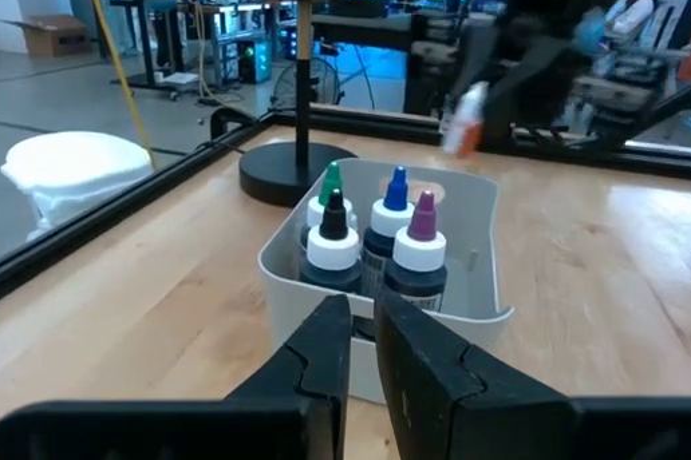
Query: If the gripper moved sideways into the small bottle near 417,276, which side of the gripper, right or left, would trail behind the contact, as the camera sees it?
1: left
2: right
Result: 1
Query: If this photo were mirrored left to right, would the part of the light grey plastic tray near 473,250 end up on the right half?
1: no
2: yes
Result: 1
